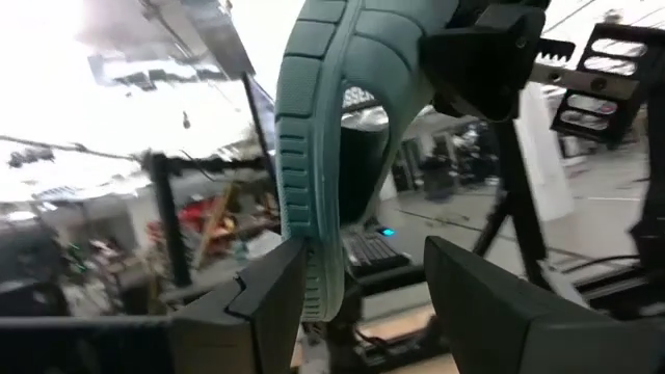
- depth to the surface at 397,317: 29.2 inches.
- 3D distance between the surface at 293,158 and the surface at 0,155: 191.0 inches.
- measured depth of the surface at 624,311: 22.7 inches.
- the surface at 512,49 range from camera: 6.3 inches.
